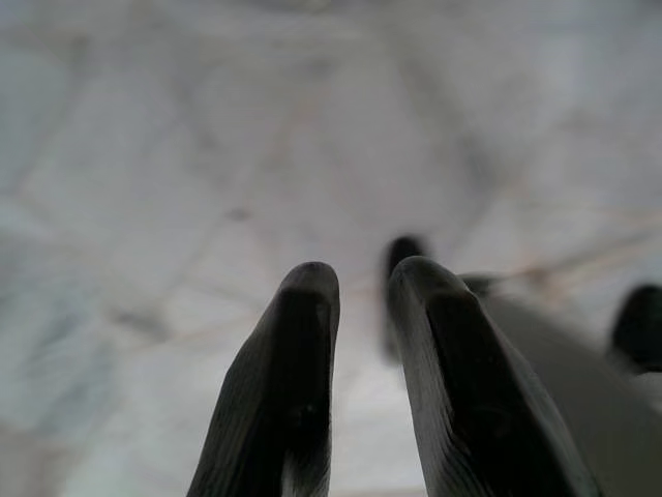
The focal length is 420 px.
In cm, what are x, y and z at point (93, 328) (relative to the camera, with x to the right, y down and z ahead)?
(-43.6, 14.7, 75.6)

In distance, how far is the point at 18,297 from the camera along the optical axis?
2.537 ft

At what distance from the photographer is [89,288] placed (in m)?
0.753

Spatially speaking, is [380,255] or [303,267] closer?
[303,267]

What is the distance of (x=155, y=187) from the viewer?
0.737 m

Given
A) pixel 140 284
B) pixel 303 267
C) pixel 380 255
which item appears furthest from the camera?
pixel 140 284

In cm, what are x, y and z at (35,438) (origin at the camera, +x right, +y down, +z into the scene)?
(-56.8, 36.3, 79.4)

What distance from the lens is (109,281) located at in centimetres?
74.8

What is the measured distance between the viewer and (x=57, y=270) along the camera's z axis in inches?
29.98

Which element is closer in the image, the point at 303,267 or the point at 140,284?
the point at 303,267

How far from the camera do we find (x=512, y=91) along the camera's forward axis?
68.3cm

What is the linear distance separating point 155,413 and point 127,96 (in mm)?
572

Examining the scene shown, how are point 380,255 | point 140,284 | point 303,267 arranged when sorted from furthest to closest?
point 140,284
point 380,255
point 303,267

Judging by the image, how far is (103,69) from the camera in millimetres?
753

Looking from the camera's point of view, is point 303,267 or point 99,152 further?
point 99,152

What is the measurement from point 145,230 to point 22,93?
0.354 meters

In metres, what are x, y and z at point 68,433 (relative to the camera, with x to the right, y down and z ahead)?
(-0.499, 0.349, 0.784)

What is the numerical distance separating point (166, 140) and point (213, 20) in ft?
0.736

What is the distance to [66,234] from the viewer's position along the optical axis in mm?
759

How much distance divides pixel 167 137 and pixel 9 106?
0.318 metres

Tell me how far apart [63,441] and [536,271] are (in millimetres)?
891

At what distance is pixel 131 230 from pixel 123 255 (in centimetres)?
4.7

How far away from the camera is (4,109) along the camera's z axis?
2.547ft
